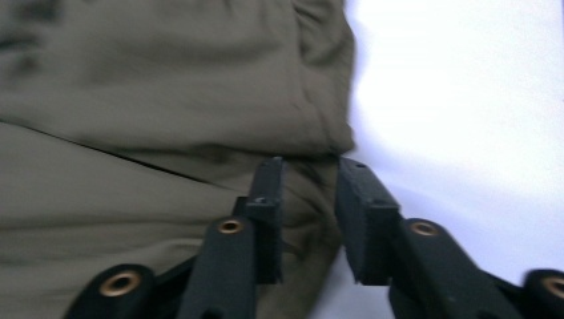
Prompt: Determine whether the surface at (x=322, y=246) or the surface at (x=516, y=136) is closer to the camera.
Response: the surface at (x=322, y=246)

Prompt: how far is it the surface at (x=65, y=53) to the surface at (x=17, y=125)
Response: around 2.0 inches

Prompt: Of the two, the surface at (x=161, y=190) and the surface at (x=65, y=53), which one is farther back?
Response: the surface at (x=65, y=53)

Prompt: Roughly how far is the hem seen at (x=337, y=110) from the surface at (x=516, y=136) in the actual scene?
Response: around 3.7 inches

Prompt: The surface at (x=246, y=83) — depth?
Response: around 6.3 inches

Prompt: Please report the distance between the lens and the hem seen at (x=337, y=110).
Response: around 5.7 inches

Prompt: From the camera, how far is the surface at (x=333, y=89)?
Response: around 6.2 inches

